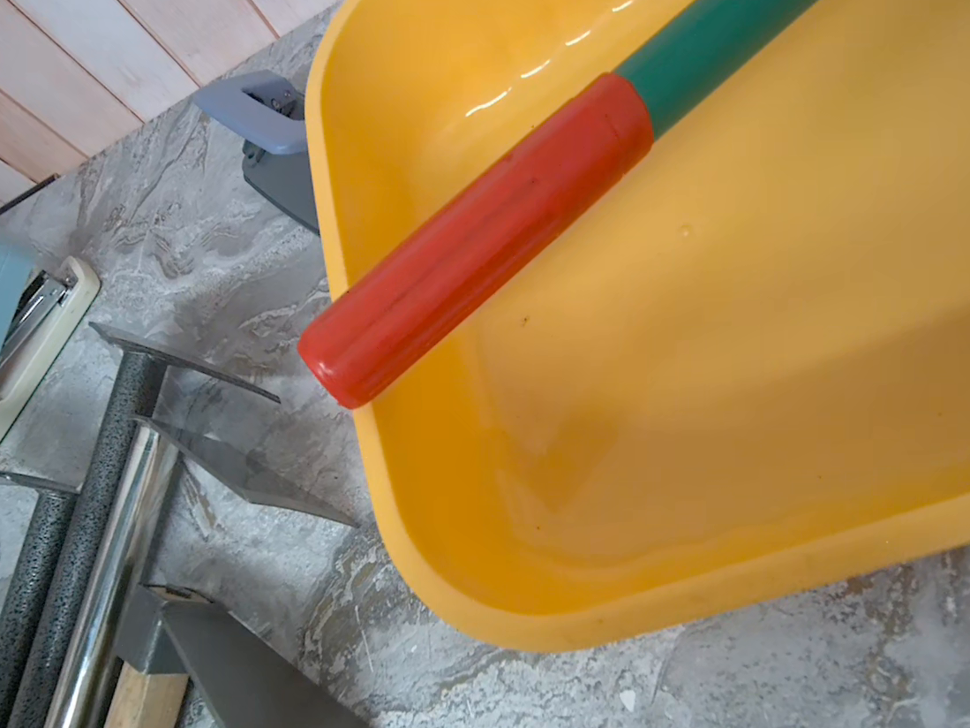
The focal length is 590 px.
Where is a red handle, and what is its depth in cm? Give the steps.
Position in the image: (520, 204)
Edges: (318, 380), (641, 100)
Size in the image = √((641 - 318)² + (380 - 100)²) = 427 px
Actual size ≈ 11.0 cm
Distance from the camera = focal length · actual size / size in the image = 590 · 11.0 / 427 = 15.2 cm
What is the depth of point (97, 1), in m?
0.397
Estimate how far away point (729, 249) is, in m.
0.212
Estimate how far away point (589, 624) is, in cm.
13.3
